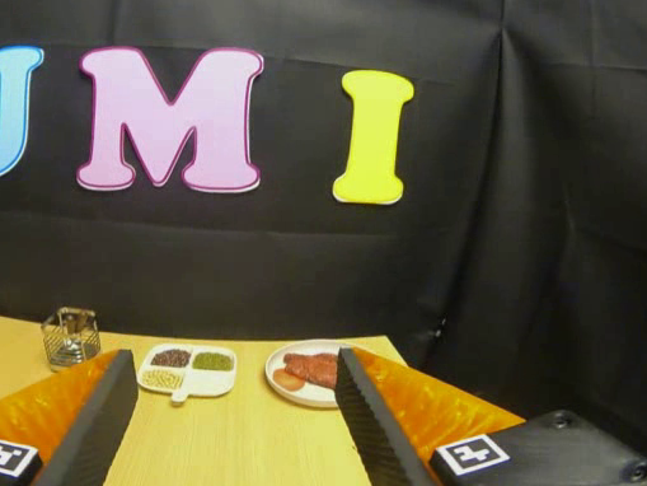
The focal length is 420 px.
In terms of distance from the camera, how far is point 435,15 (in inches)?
31.98

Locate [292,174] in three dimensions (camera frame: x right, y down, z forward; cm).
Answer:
(-5.9, -15.3, 81.3)

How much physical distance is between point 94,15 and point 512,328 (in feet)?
3.981

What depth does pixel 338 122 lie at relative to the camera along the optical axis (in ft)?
2.661

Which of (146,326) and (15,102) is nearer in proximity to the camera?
(15,102)

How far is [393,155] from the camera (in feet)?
2.838

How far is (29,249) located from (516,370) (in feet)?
3.746

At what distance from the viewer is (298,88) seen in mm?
769

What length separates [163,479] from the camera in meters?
0.399

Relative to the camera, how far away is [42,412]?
0.090m

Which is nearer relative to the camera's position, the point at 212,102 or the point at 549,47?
the point at 212,102

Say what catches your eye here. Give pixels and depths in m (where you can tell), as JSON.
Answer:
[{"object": "white divided dish", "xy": [187, 373], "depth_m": 0.623}, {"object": "small wire glass holder", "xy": [70, 336]}]

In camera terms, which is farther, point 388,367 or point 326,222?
point 326,222

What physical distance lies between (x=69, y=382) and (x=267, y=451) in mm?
456

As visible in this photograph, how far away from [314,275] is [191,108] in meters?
0.463

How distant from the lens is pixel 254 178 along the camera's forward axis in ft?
2.598

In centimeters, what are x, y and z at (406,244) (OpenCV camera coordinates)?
(18.7, 0.8, 93.2)

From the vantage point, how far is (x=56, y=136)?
2.175 ft
